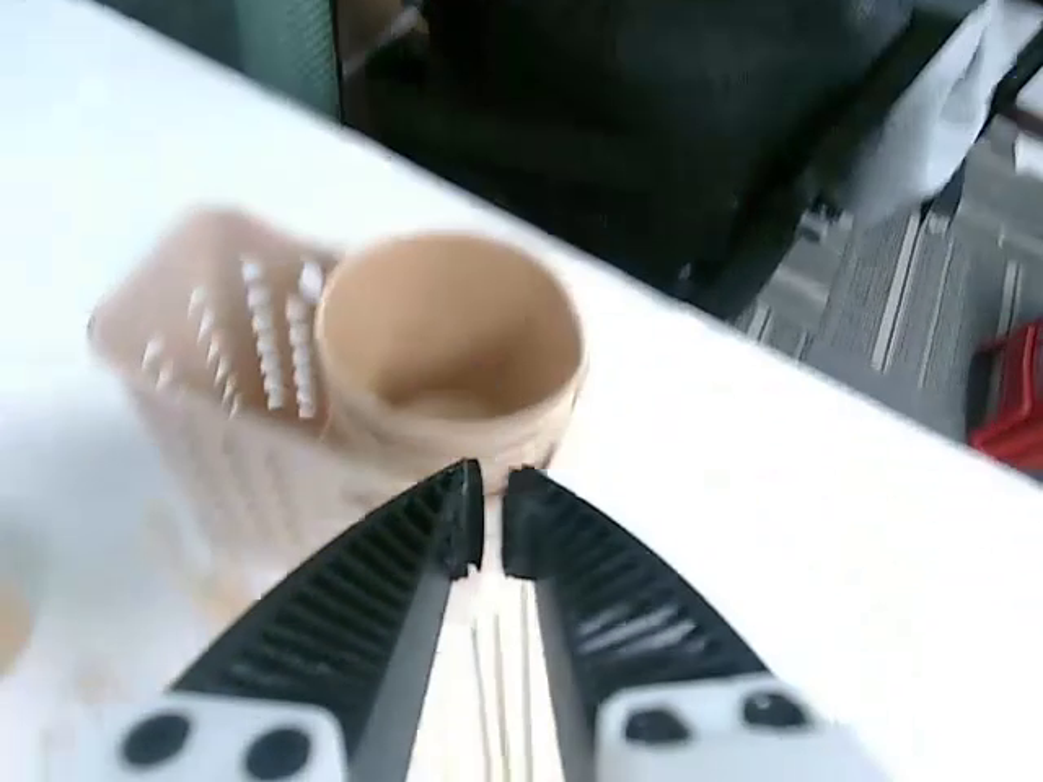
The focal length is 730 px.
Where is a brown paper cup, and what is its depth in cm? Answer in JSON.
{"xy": [450, 341], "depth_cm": 24.8}
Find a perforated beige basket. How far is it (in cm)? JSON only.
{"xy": [204, 333], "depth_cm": 27.4}
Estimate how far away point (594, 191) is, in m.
0.730
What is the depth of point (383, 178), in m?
0.473
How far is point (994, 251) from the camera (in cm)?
155.7
